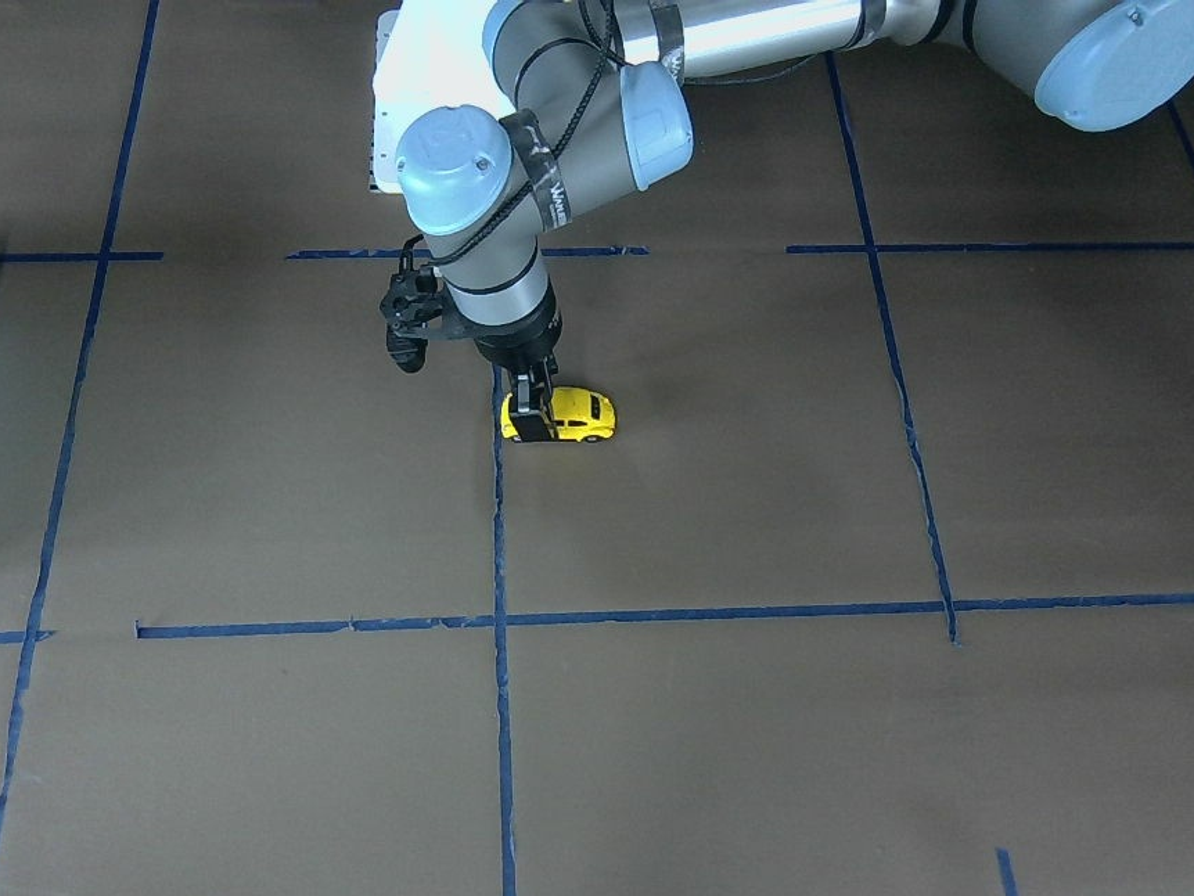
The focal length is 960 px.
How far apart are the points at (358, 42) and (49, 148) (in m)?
0.359
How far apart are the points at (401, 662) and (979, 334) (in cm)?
66.3
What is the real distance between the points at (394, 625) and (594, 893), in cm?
27.5
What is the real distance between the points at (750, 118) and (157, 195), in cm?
65.4
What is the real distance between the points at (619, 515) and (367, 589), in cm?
23.6
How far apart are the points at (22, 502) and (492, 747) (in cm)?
47.7
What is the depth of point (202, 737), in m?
0.781
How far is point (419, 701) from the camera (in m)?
0.806
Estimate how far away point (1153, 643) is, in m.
0.850
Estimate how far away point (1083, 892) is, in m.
0.760
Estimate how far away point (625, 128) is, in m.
0.620
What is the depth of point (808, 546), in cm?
87.5
